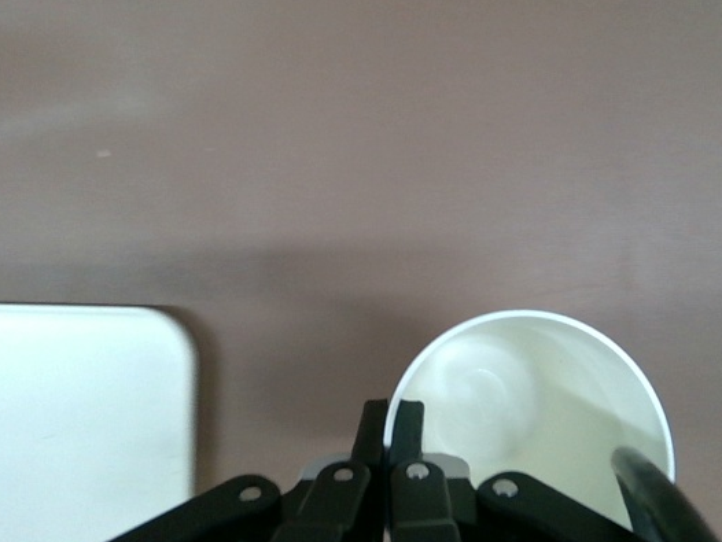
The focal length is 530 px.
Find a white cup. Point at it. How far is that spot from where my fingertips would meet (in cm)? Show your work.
Where the fingertips would meet: pixel (392, 428), depth ≈ 16.4 cm
White cup: pixel (526, 391), depth ≈ 19.8 cm
Forward = object depth - fingertip depth = 19.8 - 16.4 = 3.4 cm
Right of the fingertips ≈ 4.8 cm
Down from the fingertips ≈ -0.1 cm
Straight-line distance = √(forward² + right² + down²) = √(3.4² + 4.8² + (-0.1)²) = 5.9 cm
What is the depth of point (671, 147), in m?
0.295
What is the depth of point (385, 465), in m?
0.130
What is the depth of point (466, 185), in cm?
30.0
